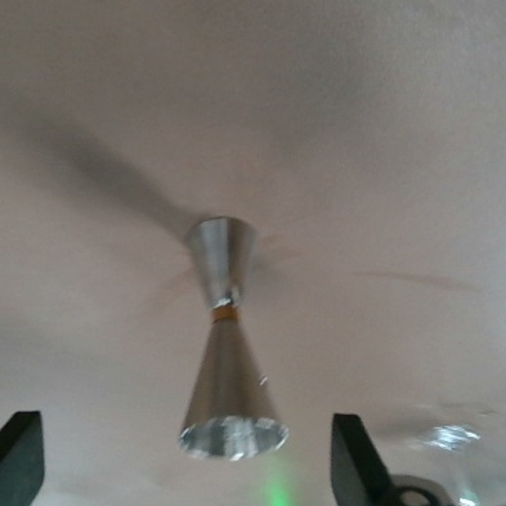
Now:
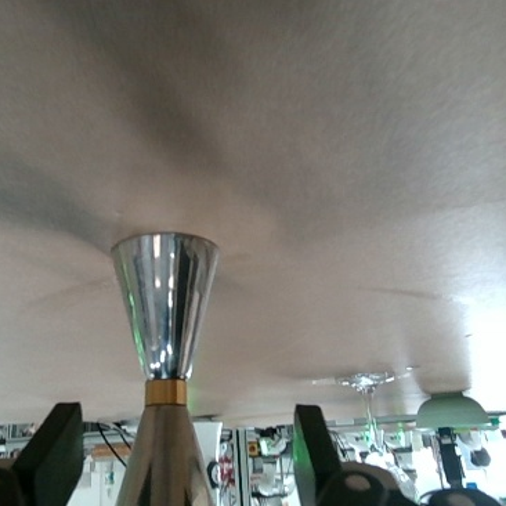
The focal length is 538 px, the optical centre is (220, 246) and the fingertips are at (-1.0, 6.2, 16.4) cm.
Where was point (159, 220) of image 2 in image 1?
[214, 204]
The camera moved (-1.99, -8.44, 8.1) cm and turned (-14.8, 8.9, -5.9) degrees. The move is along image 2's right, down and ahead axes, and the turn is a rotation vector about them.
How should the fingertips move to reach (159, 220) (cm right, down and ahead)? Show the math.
In image 1: (214, 204)
Lens distortion: small
Without the rotation = (214, 204) rotated by (14.8, -8.9, 5.9) degrees = (139, 51)
Parallax in y = 51 - 220 = -169 px
Pixels from centre = 51 - 246 = -195 px
Depth = (focal length * move down - pixels from centre * move ahead) / parallax = (538 * (-8.44) - (-195) * 8.1) / (-169) = (-4540.72 - (-1579.5)) / (-169) = -2961.22 / (-169) = 17.5 cm
Right of the camera = (x - centre x) * depth / focal length = (159 - 220) * 17.5 / 538 = -2.0 cm
Down from the camera = (y - centre y) * depth / focal length = (220 - 246) * 17.5 / 538 = -0.8 cm
Offset = (right, down, depth) - fingertips = (-2.0, -0.8, 17.5) - (-1.0, 6.2, 16.4) = (-1.0, -7.0, 1.1) cm
Is that point where the fingertips would close? no
